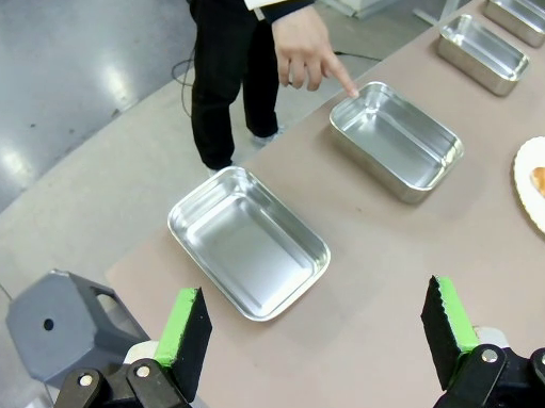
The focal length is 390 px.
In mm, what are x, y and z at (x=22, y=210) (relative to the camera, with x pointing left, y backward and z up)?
(1183, -1570, -39)

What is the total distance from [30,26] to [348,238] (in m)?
2.894

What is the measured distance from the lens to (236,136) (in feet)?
5.520

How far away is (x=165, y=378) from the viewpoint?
0.092 metres

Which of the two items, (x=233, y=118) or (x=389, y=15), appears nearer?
(x=233, y=118)

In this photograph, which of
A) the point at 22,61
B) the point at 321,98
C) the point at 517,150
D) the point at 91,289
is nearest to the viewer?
the point at 517,150

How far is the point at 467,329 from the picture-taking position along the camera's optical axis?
10.3 centimetres

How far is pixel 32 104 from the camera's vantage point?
1871 millimetres

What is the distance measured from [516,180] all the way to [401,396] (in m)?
0.382

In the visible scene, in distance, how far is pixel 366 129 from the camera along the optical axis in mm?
595

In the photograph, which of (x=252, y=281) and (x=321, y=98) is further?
(x=321, y=98)

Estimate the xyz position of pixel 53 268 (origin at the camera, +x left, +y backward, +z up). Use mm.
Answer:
(925, -1444, -280)

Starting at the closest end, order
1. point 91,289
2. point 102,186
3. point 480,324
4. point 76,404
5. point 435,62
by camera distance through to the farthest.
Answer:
1. point 76,404
2. point 480,324
3. point 435,62
4. point 91,289
5. point 102,186

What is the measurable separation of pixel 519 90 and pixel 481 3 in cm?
31.5

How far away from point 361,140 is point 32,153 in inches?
70.38

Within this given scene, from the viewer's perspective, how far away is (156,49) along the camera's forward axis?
199.7 cm

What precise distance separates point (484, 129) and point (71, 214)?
5.222 ft

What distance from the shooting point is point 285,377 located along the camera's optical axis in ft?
1.405

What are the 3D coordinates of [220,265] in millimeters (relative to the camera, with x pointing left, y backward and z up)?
(67, -492, -80)

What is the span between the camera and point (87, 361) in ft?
2.839

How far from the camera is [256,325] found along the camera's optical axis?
0.460 m

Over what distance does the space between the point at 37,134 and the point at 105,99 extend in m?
0.418
